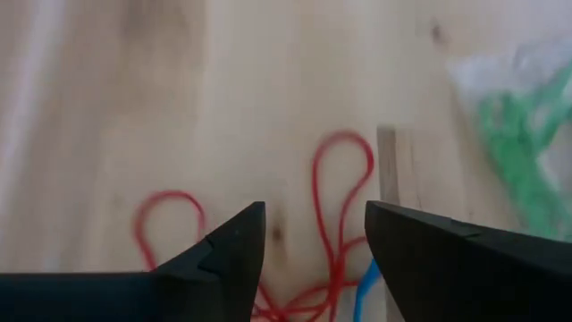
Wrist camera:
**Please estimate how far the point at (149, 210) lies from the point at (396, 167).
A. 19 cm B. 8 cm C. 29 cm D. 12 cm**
D

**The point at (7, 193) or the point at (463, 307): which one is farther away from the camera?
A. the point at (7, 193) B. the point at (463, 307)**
A

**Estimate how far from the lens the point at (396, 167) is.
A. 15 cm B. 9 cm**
A

